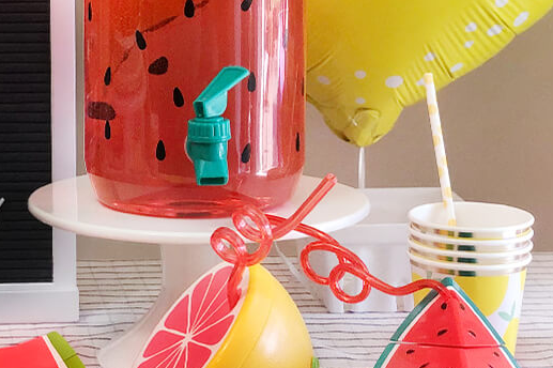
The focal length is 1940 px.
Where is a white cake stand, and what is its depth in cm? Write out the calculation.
Position in the image: (172, 242)
Endpoints: (41, 219), (365, 216)
Size in pixels = √((365 - 41)² + (219 - 216)²) = 324 px
Actual size ≈ 20.7 cm
Depth = focal length × actual size / size in pixels = 1940 × 20.7 / 324 = 123.9 cm
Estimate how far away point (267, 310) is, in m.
1.11
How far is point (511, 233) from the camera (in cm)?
118.4
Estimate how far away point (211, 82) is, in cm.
116.0
